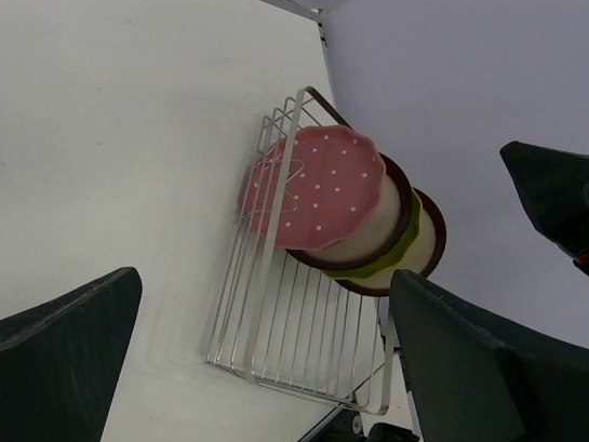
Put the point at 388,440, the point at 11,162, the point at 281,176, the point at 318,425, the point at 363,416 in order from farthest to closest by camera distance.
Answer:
the point at 363,416
the point at 318,425
the point at 388,440
the point at 281,176
the point at 11,162

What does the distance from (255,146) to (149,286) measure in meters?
0.277

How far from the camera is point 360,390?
2.520 ft

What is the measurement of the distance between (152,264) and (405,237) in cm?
33.0

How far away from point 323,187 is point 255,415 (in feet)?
1.055

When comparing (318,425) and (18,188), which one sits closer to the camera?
(18,188)

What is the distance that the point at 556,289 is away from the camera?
0.724 metres

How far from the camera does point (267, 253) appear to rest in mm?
497

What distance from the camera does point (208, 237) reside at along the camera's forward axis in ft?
1.799

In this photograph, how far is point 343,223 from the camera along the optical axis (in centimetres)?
53.2

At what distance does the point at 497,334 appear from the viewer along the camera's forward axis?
87 millimetres

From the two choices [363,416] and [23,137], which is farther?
[363,416]

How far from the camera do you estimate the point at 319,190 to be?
1.851ft

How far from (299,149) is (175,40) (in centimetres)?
21.9

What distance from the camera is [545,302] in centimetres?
73.7

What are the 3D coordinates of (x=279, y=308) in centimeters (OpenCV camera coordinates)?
(-2.3, 13.1, 63.1)

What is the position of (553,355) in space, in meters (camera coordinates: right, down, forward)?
(0.044, 0.023, 0.073)

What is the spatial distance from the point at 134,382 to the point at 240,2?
22.48 inches

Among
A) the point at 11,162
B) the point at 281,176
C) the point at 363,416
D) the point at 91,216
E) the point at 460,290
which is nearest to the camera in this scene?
the point at 11,162

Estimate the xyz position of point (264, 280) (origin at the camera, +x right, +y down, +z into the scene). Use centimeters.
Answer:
(-3.5, 6.9, 48.6)

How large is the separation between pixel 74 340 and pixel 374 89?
85.3 cm

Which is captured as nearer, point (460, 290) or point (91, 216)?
point (91, 216)

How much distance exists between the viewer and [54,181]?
0.408m
